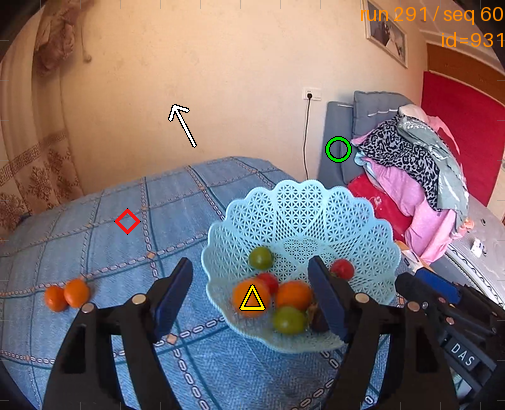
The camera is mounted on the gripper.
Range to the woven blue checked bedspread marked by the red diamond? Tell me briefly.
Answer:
I'd estimate 30.1 cm.
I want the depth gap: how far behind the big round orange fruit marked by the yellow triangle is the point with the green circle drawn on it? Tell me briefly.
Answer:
Estimated 115.9 cm.
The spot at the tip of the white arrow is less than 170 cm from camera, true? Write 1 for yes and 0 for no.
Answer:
1
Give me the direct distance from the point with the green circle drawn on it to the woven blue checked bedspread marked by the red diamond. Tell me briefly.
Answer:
Somewhere around 141.9 cm.
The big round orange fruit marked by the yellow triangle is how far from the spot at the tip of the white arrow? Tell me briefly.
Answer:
Straight line: 100.6 cm.
